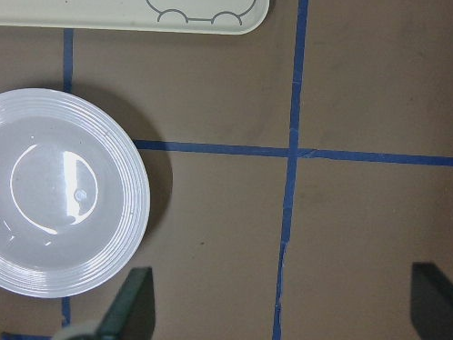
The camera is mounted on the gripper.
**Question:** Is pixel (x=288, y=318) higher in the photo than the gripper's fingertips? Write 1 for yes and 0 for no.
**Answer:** 0

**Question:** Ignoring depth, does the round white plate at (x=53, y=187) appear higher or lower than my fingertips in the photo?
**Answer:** higher

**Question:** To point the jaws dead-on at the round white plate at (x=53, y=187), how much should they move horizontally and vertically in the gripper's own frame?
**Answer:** left by 22.6 centimetres, down by 4.8 centimetres

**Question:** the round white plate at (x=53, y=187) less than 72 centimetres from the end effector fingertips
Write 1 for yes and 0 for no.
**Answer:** 1

